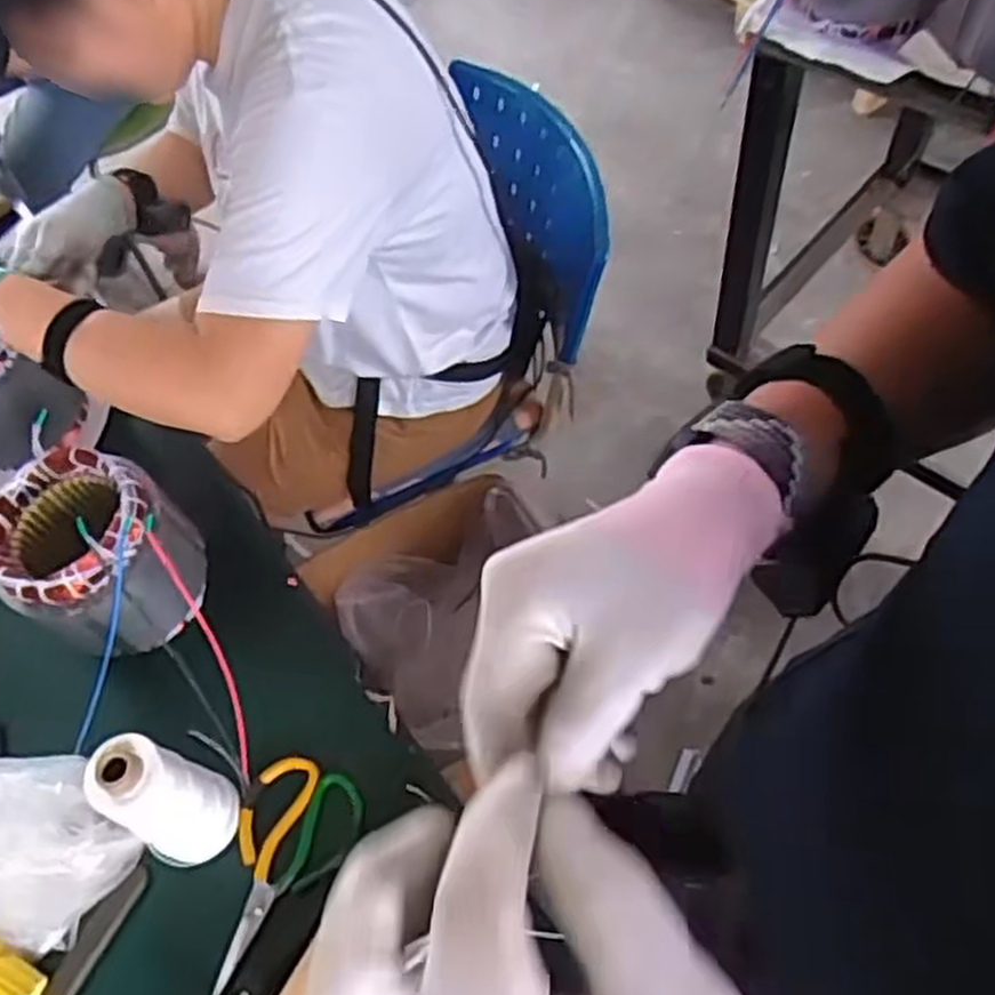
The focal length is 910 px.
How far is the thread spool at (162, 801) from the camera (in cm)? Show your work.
Opposite edges: (86, 763), (234, 839)
Actual size ≈ 12.9 cm
Size in pixels = √((234 - 86)² + (839 - 763)²) = 166 px
Depth = focal length × actual size / size in pixels = 910 × 12.9 / 166 = 70.7 cm
